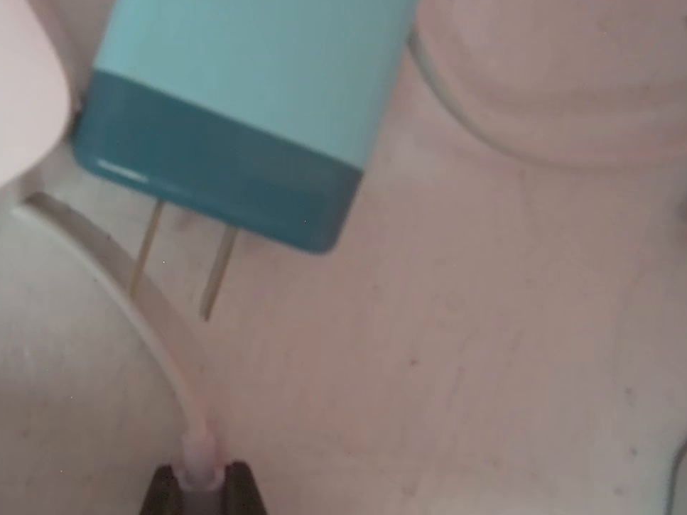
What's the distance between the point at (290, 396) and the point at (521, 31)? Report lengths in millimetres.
81 millimetres
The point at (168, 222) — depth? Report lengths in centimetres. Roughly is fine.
9 centimetres
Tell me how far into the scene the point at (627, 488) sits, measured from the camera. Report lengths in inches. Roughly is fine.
5 inches
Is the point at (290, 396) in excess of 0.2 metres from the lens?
no
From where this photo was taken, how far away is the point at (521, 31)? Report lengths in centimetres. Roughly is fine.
10 centimetres
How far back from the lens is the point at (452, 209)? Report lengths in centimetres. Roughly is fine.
11 centimetres
